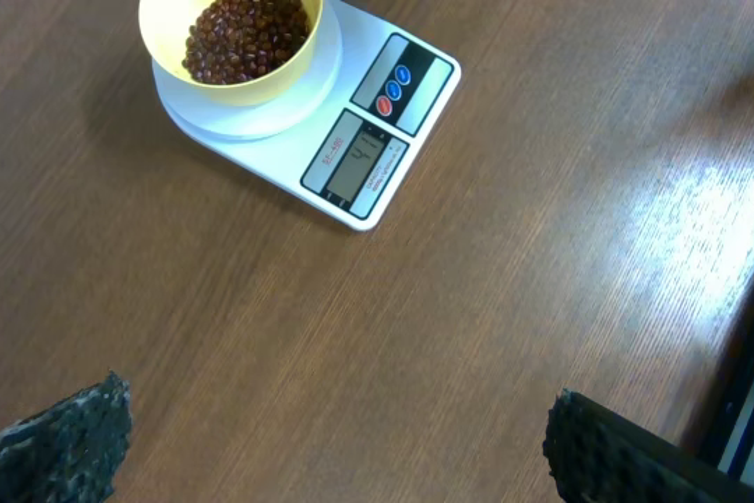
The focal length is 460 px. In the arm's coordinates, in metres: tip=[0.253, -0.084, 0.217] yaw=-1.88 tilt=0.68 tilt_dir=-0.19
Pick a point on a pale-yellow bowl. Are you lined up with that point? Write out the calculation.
Pale-yellow bowl: pixel (256, 91)
Spot straight below the gripper: (373, 371)
Gap right in the image ≈ -0.071 m
Gap up in the image ≈ 0.175 m
Image right, in the arm's axes = (cos(yaw), sin(yaw)) = (cos(-1.88), sin(-1.88)) = (-0.304, -0.953)
Image up, in the arm's axes = (-sin(yaw), cos(yaw)) = (0.953, -0.304)
Move = gap right * image right + gap up * image up = -0.071 * (-0.304, -0.953) + 0.175 * (0.953, -0.304) = (0.188, 0.014) m
New position = tip + move = (0.253, -0.084) + (0.188, 0.014) = (0.441, -0.070) m
Length of the move = sqrt(0.188^2 + 0.014^2) = 0.189 m
Lined up (within 0.02 m)? 0.189 >= 0.02, so no
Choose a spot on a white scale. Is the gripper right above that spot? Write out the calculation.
White scale: pixel (331, 140)
Spot straight below the gripper: (373, 371)
Gap right in the image ≈ -0.029 m
Gap up in the image ≈ 0.164 m
Image right, in the arm's axes = (cos(yaw), sin(yaw)) = (cos(-1.88), sin(-1.88)) = (-0.304, -0.953)
Image up, in the arm's axes = (-sin(yaw), cos(yaw)) = (0.953, -0.304)
Move = gap right * image right + gap up * image up = -0.029 * (-0.304, -0.953) + 0.164 * (0.953, -0.304) = (0.165, -0.022) m
New position = tip + move = (0.253, -0.084) + (0.165, -0.022) = (0.418, -0.106) m
Length of the move = sqrt(0.165^2 + (-0.022)^2) = 0.166 m
Lined up (within 0.02 m)? 0.166 >= 0.02, so no
